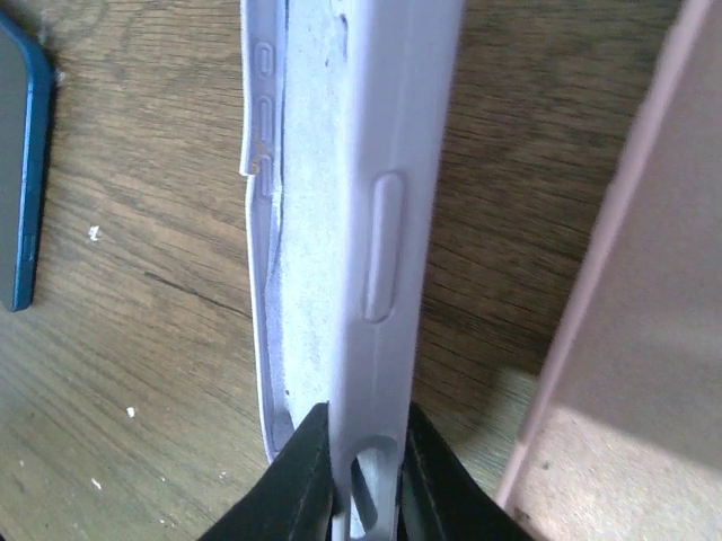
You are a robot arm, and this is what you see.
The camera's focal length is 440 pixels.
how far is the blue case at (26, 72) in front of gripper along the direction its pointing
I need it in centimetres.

11.8 centimetres

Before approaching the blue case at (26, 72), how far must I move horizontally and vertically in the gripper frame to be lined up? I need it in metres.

left by 0.136 metres / up by 0.069 metres

